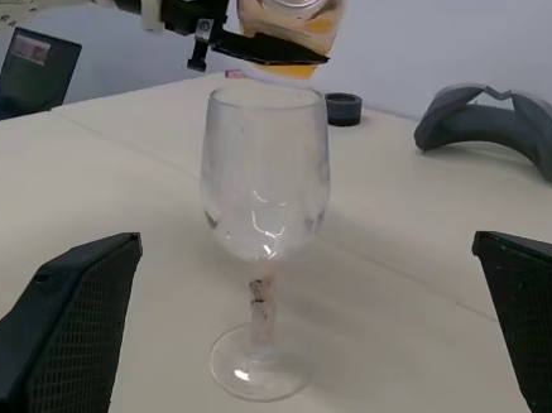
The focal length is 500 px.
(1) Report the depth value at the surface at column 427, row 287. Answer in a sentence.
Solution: The estimated depth of the surface at column 427, row 287 from the camera is 39.5 centimeters.
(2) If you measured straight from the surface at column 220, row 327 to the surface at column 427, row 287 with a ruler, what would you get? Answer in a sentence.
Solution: As the crow flies, the surface at column 220, row 327 to the surface at column 427, row 287 is 16.7 centimeters.
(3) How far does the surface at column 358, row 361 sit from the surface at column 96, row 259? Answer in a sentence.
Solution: The distance of the surface at column 96, row 259 from the surface at column 358, row 361 is about 27.1 centimeters.
